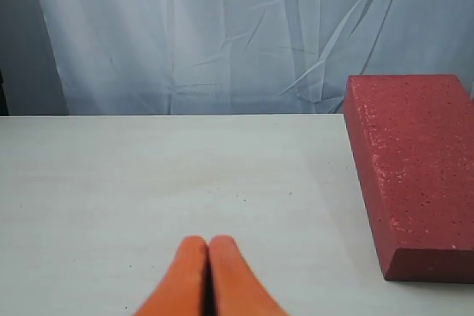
how far r the fingers from the brick at <413, 124>
[centimeters] A rough figure will do. Format: JSON Answer: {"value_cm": 38}
